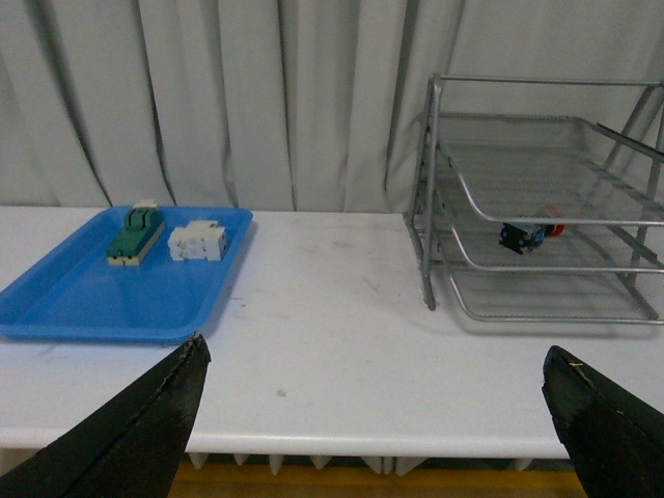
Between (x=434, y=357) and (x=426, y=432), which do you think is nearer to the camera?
(x=426, y=432)

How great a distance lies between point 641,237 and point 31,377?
0.742m

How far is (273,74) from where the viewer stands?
24.71 inches

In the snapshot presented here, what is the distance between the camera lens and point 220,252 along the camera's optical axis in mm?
626

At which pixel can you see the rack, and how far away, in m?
(431, 208), 0.549 m

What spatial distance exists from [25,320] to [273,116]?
1.461 ft

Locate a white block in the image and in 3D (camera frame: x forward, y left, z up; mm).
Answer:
(198, 241), at (615, 198, 21)

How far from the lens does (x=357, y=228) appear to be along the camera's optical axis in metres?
0.729

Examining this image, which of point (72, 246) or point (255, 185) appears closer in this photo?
point (72, 246)

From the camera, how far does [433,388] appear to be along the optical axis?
1.399 ft

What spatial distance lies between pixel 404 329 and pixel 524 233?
9.85 inches

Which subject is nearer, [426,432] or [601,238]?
[426,432]

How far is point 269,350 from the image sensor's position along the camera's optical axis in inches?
18.50

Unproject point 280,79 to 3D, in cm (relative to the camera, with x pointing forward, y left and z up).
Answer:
(63.7, 7.9, 27.1)

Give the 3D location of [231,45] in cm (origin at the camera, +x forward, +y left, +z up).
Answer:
(60.2, 14.6, 30.7)

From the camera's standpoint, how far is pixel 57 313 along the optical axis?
521 mm

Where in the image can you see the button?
(530,232)

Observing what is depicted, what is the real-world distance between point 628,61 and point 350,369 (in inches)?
24.38

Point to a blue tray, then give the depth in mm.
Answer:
(93, 300), 544 mm

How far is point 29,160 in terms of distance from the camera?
73.0cm

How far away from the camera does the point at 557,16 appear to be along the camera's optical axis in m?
0.585

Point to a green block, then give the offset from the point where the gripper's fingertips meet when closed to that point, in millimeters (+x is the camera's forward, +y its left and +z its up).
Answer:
(135, 237), offset (529, 309, 49)
